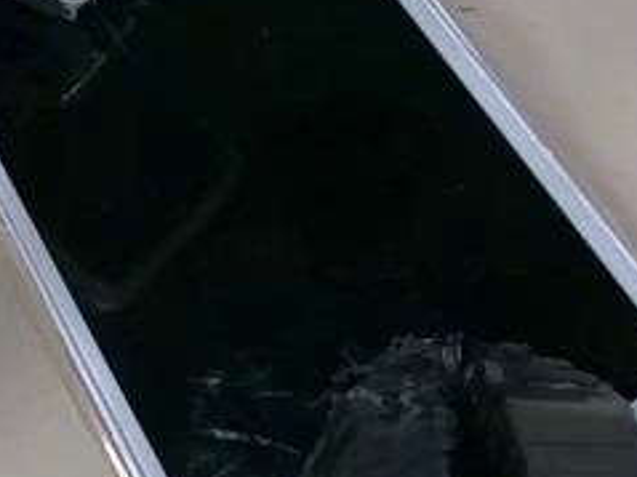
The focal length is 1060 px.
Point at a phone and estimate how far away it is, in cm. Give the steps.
Position in the image: (254, 171)
Edges: (70, 374), (511, 103)
Size in pixels = sqrt((511 - 70)^2 + (374 - 103)^2) = 518 px
Real size ≈ 6.0 cm
Depth = focal length * real size / size in pixels = 1060 * 6.0 / 518 = 12.3 cm
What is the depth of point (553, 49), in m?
0.127
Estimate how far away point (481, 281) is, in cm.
11.6
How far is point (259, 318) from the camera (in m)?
0.117
